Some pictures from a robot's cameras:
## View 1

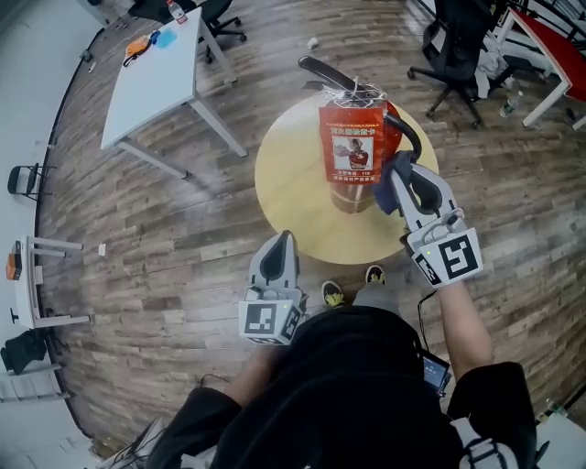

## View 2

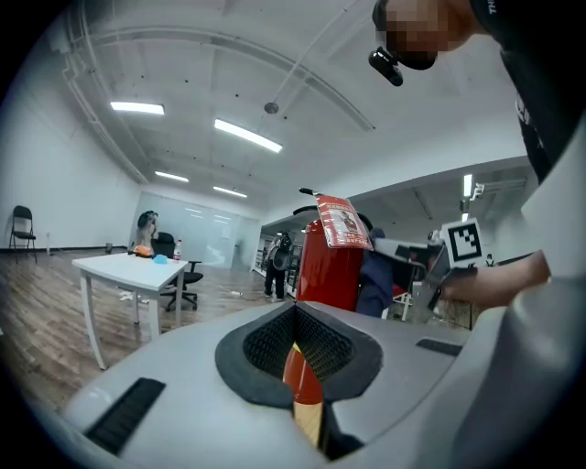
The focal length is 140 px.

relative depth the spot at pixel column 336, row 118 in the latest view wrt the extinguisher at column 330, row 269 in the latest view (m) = 1.94
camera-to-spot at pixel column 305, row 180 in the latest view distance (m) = 3.70
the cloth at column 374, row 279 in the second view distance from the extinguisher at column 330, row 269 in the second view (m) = 0.08
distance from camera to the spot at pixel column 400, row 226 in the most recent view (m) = 5.46
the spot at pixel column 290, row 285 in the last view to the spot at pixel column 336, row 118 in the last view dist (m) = 4.00
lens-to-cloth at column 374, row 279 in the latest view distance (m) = 0.23
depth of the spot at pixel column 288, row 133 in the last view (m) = 2.80
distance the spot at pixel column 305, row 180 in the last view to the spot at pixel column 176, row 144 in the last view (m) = 4.26
